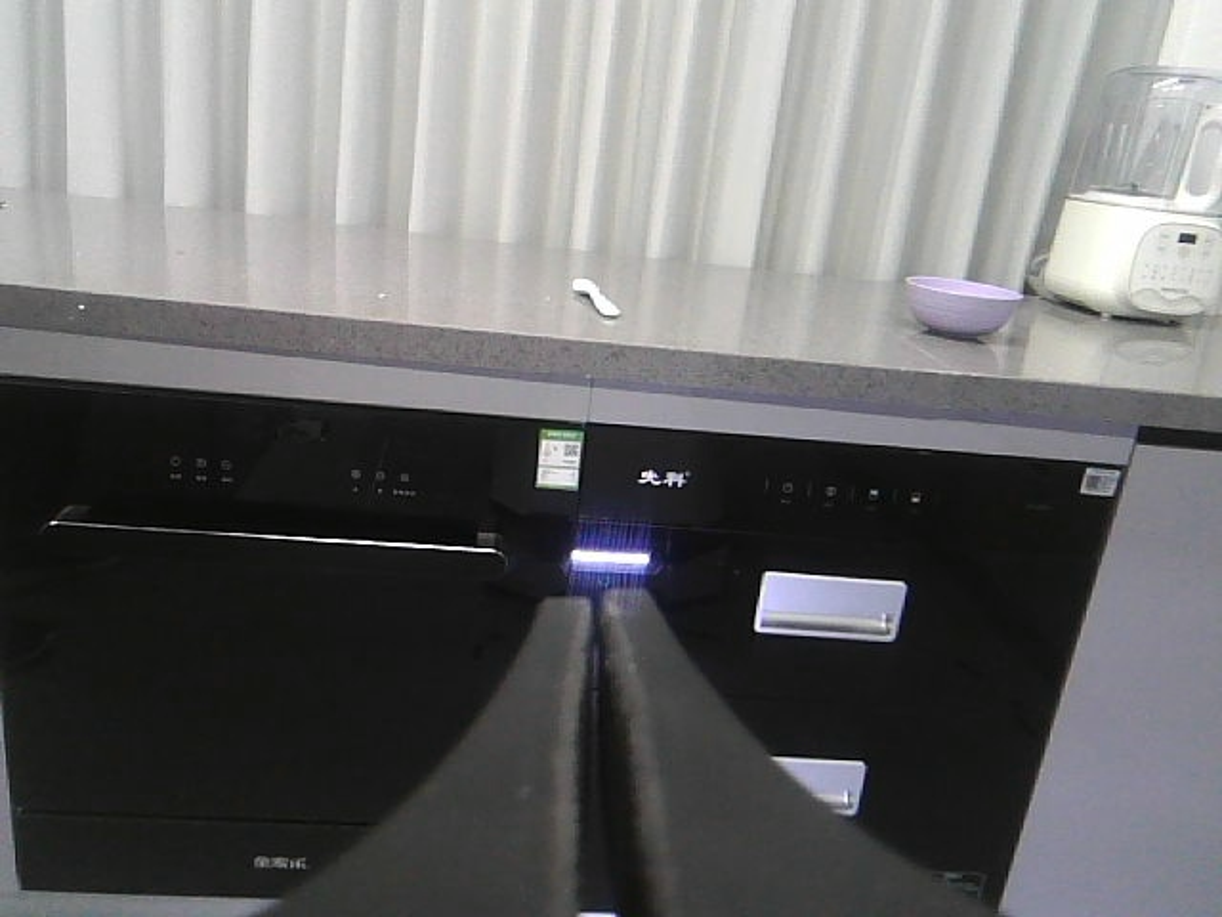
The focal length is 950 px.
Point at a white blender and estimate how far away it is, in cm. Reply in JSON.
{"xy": [1135, 253], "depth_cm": 136.4}
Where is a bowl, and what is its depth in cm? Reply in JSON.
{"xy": [951, 306], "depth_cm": 109.4}
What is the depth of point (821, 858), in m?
0.065
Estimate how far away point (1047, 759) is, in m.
1.126
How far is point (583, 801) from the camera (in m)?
0.085
